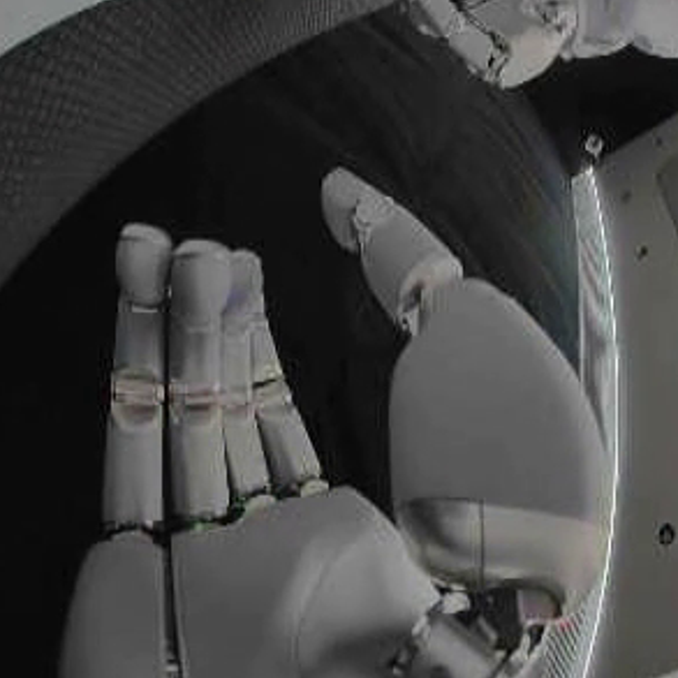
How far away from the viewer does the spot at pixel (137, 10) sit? approx. 12.3 cm
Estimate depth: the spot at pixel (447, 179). approx. 123.3 cm
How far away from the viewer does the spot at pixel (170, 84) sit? approx. 20.9 cm
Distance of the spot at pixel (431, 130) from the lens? approx. 123.8 cm
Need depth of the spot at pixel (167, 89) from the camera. approx. 21.1 cm
